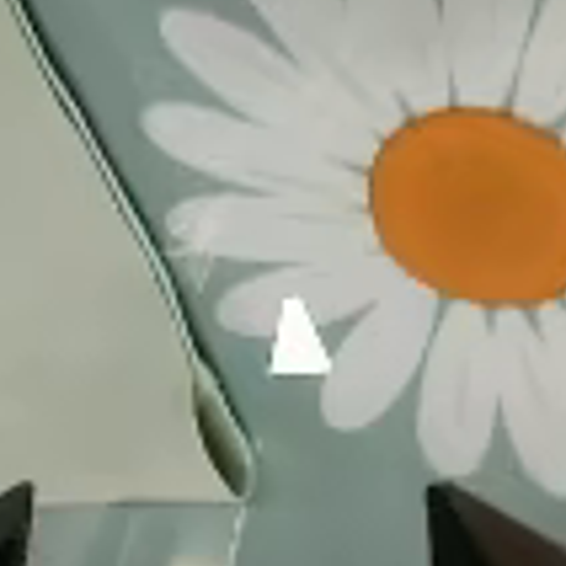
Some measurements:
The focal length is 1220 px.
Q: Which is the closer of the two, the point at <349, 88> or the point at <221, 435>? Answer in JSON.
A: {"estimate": "point at <349, 88>"}
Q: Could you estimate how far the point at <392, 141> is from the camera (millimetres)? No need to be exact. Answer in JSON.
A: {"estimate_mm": 198}
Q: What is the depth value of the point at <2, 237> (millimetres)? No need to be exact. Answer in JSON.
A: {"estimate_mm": 250}
